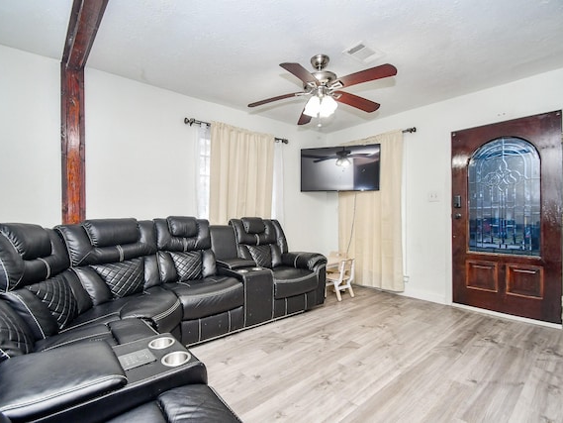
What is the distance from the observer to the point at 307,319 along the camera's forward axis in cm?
311

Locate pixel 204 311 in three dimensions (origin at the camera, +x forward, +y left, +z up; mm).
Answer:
(2404, 680, -872)

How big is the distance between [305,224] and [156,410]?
399 centimetres

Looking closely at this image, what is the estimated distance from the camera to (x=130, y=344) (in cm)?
129

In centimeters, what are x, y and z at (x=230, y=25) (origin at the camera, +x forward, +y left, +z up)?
(210, 40, 141)

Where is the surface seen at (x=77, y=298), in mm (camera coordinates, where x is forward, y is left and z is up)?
(1984, 1500, -639)

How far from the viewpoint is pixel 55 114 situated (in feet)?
8.40

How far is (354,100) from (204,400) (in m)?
2.50

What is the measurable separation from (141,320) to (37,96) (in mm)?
2305

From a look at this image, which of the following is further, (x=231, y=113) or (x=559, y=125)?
(x=231, y=113)

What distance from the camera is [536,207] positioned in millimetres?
3048

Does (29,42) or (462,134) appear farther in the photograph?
(462,134)

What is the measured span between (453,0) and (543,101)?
194 centimetres

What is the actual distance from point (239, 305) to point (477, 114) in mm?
3527

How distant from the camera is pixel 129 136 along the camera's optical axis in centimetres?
300

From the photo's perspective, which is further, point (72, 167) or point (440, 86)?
point (440, 86)

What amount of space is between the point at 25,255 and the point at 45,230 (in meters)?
0.34

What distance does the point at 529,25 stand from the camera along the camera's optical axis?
2176 mm

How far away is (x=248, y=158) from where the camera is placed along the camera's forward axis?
157 inches

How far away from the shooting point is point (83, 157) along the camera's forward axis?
8.80ft

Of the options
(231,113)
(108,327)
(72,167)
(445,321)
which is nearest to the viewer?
(108,327)

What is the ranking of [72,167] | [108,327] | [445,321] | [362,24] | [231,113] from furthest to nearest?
[231,113]
[445,321]
[72,167]
[362,24]
[108,327]

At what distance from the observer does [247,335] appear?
2682 millimetres
